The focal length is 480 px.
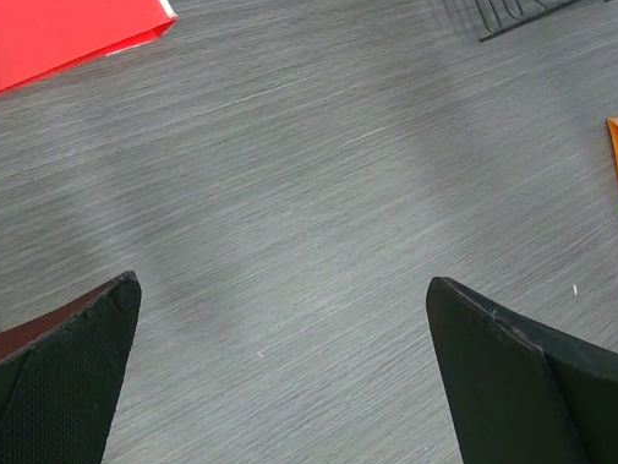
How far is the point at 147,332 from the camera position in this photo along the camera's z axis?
277 mm

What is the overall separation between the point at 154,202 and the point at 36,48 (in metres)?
0.107

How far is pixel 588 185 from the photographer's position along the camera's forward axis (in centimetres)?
43.4

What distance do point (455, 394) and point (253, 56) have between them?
261 millimetres

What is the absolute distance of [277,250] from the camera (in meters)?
0.313

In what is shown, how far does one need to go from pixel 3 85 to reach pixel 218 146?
0.402 feet

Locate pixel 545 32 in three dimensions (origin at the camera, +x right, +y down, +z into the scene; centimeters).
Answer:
(21.3, -18.0, 43.3)

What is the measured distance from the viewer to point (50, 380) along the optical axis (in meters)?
0.093

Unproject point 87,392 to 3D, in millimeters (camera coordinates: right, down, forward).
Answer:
(-51, 37, 110)

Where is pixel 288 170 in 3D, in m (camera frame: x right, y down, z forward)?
(-0.014, -0.041, 0.322)

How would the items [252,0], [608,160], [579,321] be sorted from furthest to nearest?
[608,160] > [579,321] > [252,0]

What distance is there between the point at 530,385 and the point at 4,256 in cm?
26.2

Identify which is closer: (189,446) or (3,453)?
(3,453)

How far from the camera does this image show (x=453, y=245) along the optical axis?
0.369 metres

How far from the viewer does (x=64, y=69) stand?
0.271 meters

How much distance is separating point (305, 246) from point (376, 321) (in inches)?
2.90

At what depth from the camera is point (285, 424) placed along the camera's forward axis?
0.304 m

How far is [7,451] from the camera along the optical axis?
0.258 ft

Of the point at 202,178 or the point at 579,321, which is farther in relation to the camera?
the point at 579,321

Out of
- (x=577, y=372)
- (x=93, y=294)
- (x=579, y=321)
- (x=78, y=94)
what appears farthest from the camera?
(x=579, y=321)

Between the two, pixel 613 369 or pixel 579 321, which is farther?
pixel 579 321

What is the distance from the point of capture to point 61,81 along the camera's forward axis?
27.2 cm

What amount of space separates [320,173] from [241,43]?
0.332 ft
